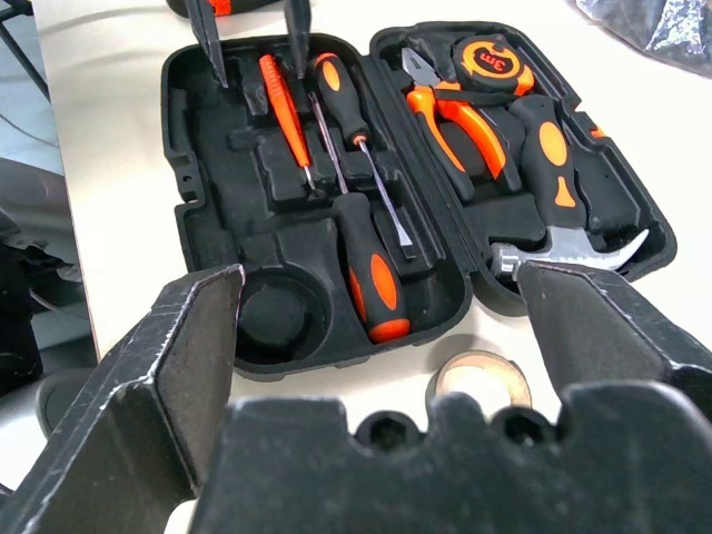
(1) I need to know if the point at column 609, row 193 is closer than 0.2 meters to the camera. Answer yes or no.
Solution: no
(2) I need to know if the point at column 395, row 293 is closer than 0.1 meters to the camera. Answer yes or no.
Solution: no
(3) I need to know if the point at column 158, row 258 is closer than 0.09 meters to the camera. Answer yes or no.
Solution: no
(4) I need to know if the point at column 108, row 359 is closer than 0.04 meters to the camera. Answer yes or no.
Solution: no
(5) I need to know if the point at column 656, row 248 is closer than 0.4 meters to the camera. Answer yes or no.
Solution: yes
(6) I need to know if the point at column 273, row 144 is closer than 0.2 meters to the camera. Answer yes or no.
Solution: no
